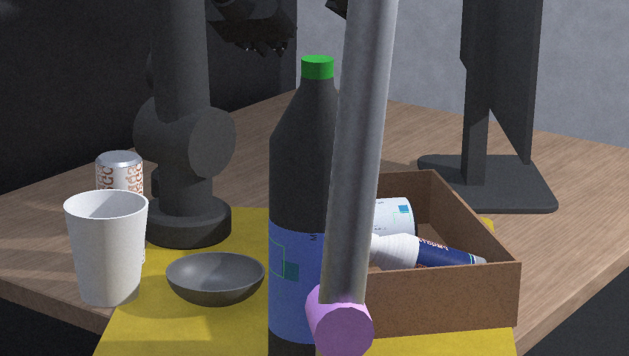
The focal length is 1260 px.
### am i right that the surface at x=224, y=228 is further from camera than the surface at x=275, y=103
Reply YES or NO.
NO

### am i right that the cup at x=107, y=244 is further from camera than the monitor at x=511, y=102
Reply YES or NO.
NO

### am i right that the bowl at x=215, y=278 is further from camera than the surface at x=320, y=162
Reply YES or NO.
YES

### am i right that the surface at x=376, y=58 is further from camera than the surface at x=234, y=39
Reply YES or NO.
NO

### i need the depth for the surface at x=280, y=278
1.20m

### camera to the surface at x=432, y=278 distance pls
1.30m

